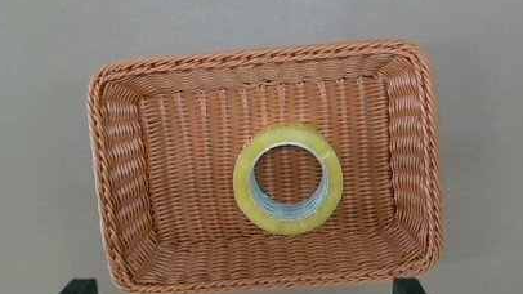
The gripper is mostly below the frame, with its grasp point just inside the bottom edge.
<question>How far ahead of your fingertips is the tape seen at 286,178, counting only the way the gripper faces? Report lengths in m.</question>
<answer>0.394</answer>
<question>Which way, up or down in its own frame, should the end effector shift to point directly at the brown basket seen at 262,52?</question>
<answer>up</answer>
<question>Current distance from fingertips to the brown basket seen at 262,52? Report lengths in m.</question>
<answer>0.349</answer>
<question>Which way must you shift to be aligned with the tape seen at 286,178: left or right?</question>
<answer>right</answer>
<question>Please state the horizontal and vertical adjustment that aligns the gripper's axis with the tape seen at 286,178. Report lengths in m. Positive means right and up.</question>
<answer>[0.019, -0.059]</answer>
